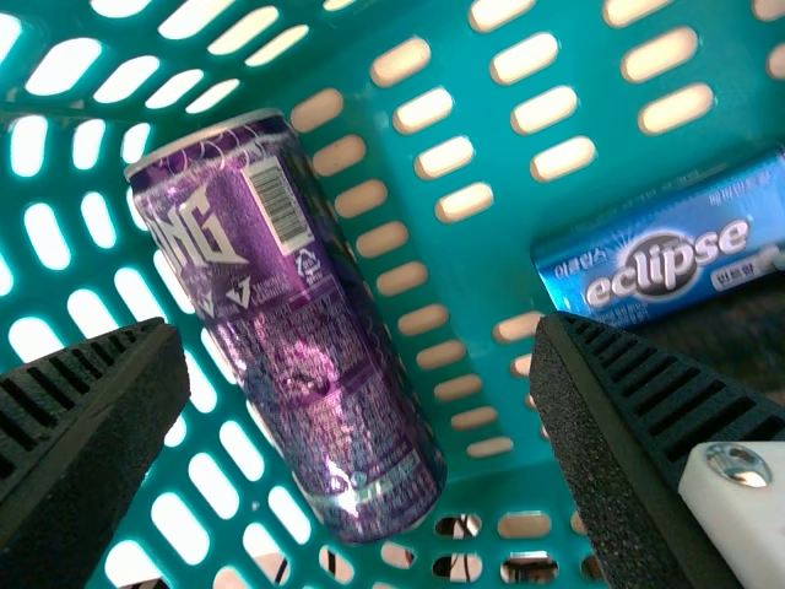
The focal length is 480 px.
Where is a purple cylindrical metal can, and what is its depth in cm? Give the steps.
Position in the image: (290, 327)
Endpoints: (197, 133), (388, 537)
Span in the image = √((388 − 197)² + (537 − 133)²) = 447 px
Actual span ≈ 14.8 cm
Depth = focal length × actual span / span in the image = 480 × 14.8 / 447 = 15.9 cm
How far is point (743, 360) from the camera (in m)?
0.13
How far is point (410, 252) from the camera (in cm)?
18.7
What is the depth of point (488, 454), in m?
0.22
